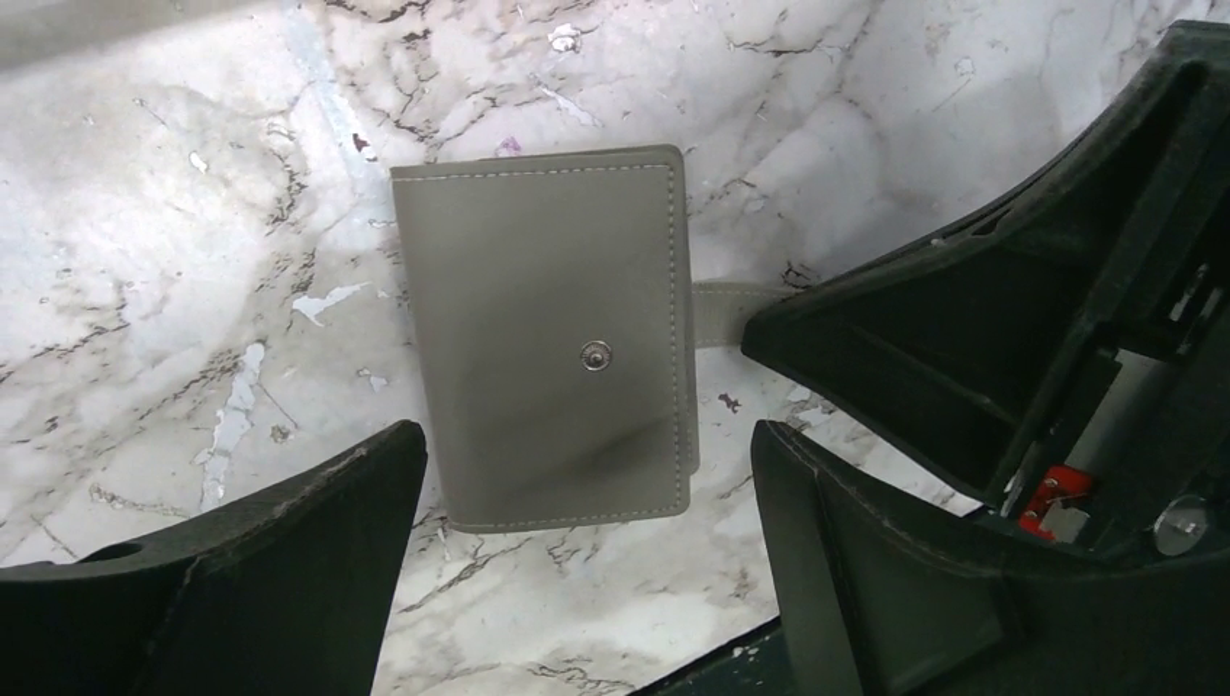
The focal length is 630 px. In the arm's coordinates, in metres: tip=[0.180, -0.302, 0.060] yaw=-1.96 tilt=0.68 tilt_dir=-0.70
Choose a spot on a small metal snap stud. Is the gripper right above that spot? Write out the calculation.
Small metal snap stud: at (592, 354)
Spot straight below the gripper: (570, 400)
Offset right in the picture ≈ 0.006 m
Offset up in the picture ≈ 0.012 m
Picture right, in the arm's axes = (cos(yaw), sin(yaw)) = (cos(-1.96), sin(-1.96)) = (-0.379, -0.925)
Picture up, in the arm's axes = (-sin(yaw), cos(yaw)) = (0.925, -0.379)
Move = offset right · picture right + offset up · picture up = 0.006 · (-0.379, -0.925) + 0.012 · (0.925, -0.379) = (0.009, -0.010) m
New position = tip + move = (0.180, -0.302) + (0.009, -0.010) = (0.189, -0.312) m
Length of the move = √(0.009² + (-0.010)²) = 0.013 m
Lined up (within 0.02 m)? 0.013 < 0.02, so yes
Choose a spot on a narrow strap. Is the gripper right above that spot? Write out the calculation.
Narrow strap: at (718, 312)
Spot straight below the gripper: (570, 400)
Offset right in the picture ≈ 0.052 m
Offset up in the picture ≈ 0.019 m
Picture right, in the arm's axes = (cos(yaw), sin(yaw)) = (cos(-1.96), sin(-1.96)) = (-0.379, -0.925)
Picture up, in the arm's axes = (-sin(yaw), cos(yaw)) = (0.925, -0.379)
Move = offset right · picture right + offset up · picture up = 0.052 · (-0.379, -0.925) + 0.019 · (0.925, -0.379) = (-0.002, -0.055) m
New position = tip + move = (0.180, -0.302) + (-0.002, -0.055) = (0.178, -0.357) m
Length of the move = √((-0.002)² + (-0.055)²) = 0.055 m
Lined up (within 0.02 m)? 0.055 ≥ 0.02, so no
